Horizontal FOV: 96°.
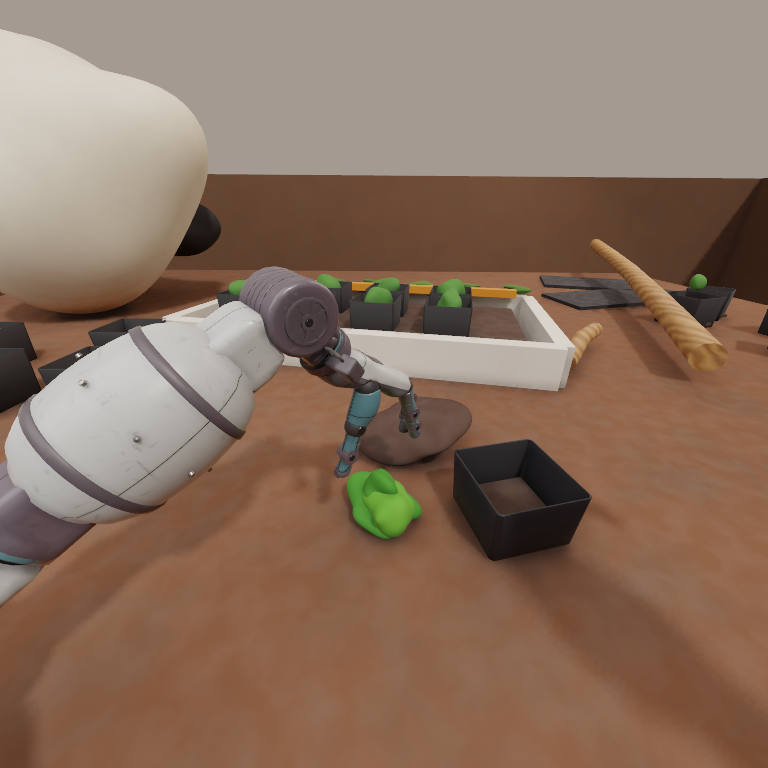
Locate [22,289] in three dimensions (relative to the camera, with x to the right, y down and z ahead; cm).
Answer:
(-149.2, -39.0, 141.7)

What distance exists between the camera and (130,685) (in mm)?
369

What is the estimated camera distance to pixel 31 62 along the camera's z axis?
3.858ft

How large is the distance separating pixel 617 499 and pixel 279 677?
23.53 inches

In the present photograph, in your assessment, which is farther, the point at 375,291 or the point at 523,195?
the point at 523,195

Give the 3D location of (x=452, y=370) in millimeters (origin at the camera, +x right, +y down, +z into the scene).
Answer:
(207, -41, 1039)

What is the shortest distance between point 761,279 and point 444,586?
16.030 feet

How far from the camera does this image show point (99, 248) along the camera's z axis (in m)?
1.40

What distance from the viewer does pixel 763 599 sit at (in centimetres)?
45.7

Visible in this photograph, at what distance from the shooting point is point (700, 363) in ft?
3.35

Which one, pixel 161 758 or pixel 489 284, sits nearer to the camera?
pixel 161 758

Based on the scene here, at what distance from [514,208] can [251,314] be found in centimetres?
395.9

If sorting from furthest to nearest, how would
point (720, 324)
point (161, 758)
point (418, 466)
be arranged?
1. point (720, 324)
2. point (418, 466)
3. point (161, 758)

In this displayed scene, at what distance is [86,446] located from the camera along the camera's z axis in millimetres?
248

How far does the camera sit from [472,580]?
1.570 ft

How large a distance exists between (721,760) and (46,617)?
0.75 m

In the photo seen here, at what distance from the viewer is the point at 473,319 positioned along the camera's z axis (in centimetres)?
137.9

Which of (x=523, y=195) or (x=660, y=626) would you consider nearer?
(x=660, y=626)

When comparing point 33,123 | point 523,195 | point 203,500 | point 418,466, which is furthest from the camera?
point 523,195

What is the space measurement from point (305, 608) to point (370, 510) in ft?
0.51

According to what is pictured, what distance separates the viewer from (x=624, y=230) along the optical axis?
3639mm

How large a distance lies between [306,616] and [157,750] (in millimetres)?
168

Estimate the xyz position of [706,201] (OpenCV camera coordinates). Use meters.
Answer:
(3.304, -1.870, 3.518)
